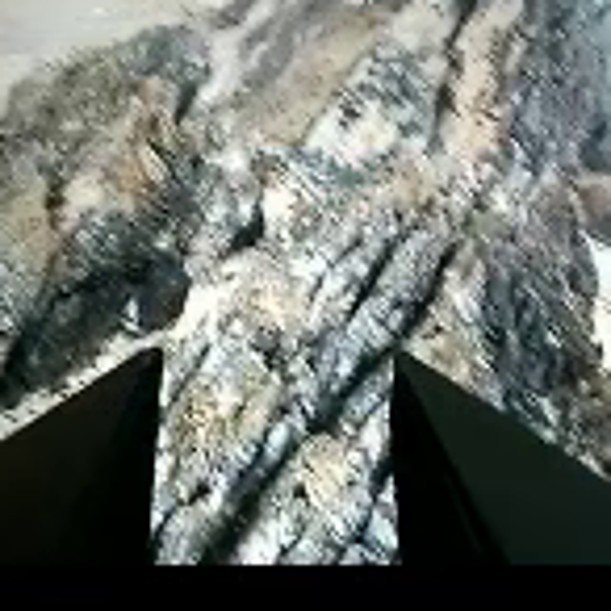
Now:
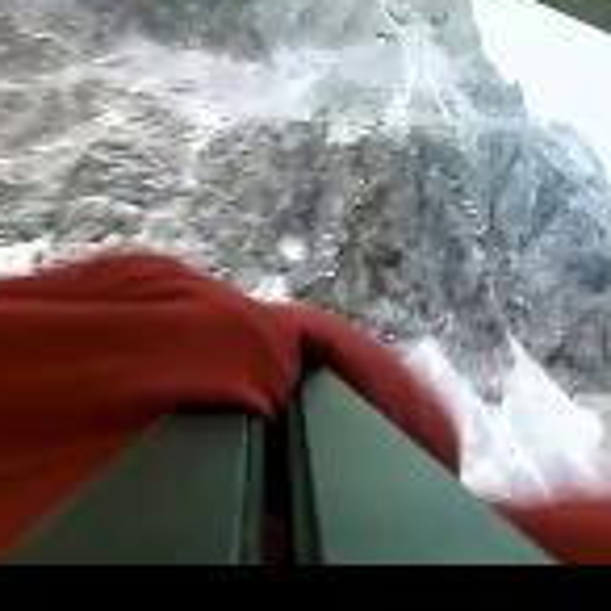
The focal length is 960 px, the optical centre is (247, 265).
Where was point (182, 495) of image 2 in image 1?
on the gripper
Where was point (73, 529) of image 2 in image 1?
on the gripper
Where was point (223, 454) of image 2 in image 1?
on the gripper
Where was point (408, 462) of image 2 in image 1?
on the gripper
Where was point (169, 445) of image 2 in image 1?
on the gripper
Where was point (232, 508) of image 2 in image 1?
on the gripper
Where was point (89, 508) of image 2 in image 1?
on the gripper
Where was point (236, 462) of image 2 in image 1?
on the gripper
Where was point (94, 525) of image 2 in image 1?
on the gripper
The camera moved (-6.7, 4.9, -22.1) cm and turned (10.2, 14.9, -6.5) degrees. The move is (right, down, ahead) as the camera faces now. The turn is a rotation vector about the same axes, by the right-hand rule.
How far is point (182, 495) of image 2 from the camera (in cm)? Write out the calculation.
Same point in image 1: it moves with the camera, so can't triangulate
Depth ~ 11.1 cm
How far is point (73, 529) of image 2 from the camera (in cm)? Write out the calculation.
Same point in image 1: it moves with the camera, so can't triangulate
Depth ~ 10.3 cm
